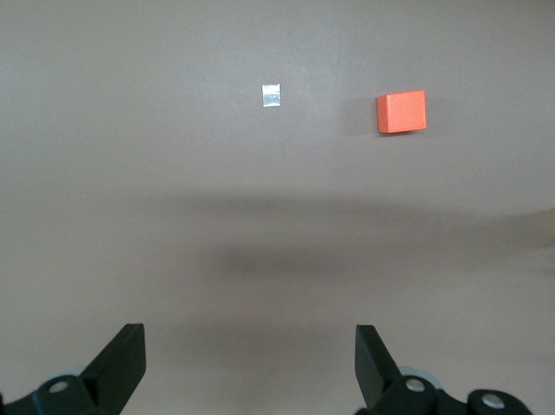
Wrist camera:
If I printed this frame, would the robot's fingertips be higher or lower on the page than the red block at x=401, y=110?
In the frame, the robot's fingertips appear lower than the red block at x=401, y=110.
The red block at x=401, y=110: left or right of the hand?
Right, as far as I can tell.
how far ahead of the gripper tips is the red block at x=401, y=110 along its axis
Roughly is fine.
Roughly 12in ahead of the tips.
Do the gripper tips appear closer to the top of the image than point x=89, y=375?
Yes.
